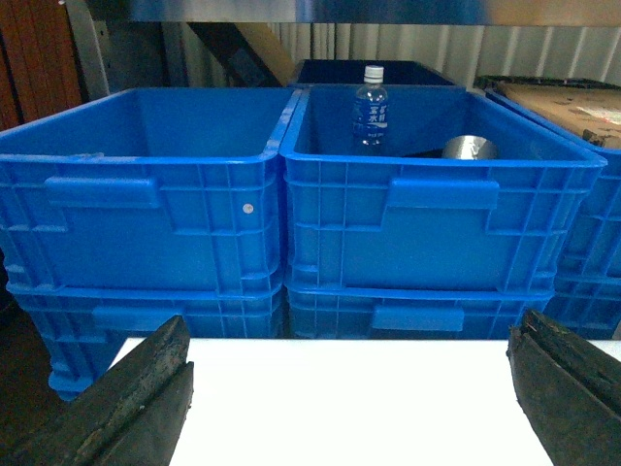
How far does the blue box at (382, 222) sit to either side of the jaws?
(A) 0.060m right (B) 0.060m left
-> A
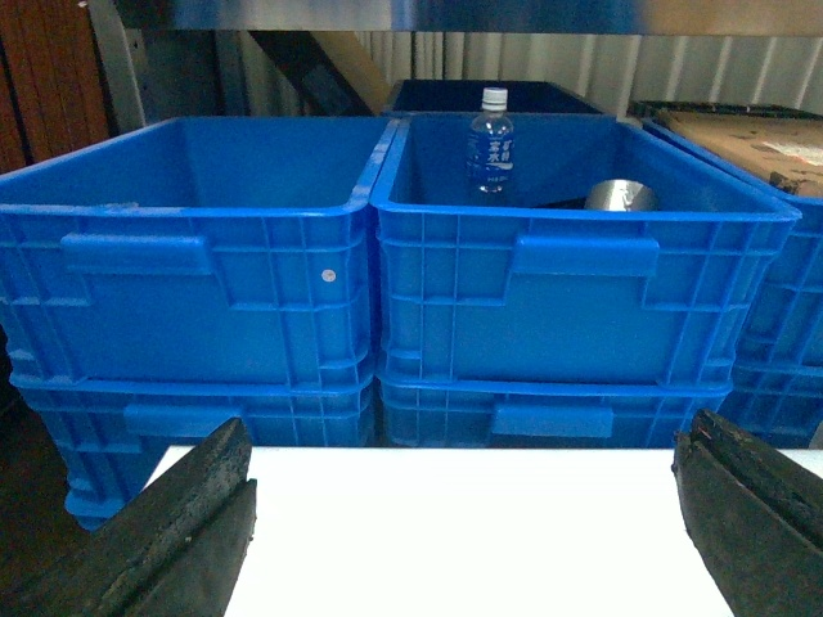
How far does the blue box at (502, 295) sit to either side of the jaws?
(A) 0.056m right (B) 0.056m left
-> A
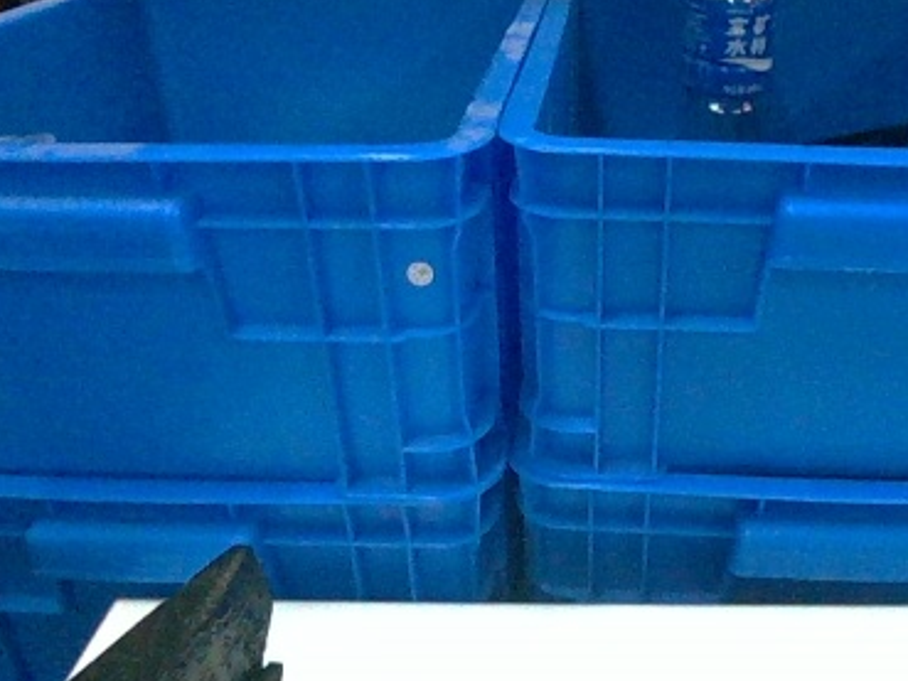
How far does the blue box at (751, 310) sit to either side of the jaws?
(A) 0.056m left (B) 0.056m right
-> B
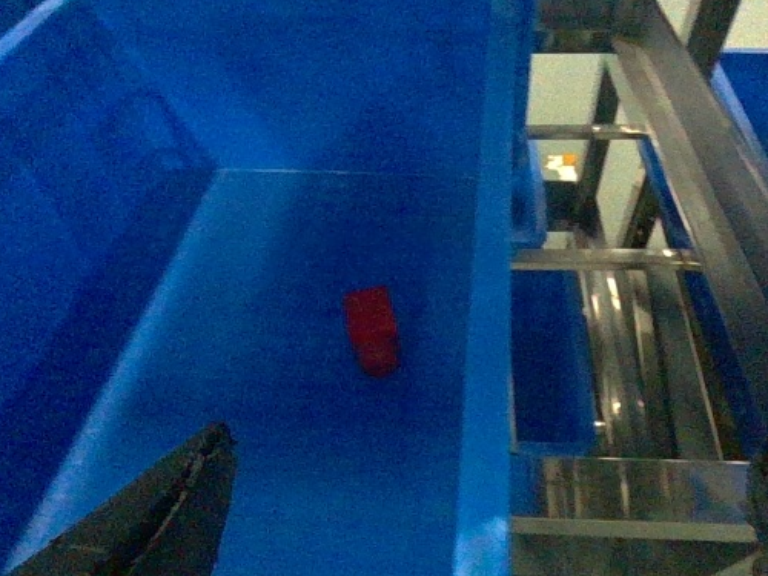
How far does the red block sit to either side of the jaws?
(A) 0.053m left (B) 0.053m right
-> A
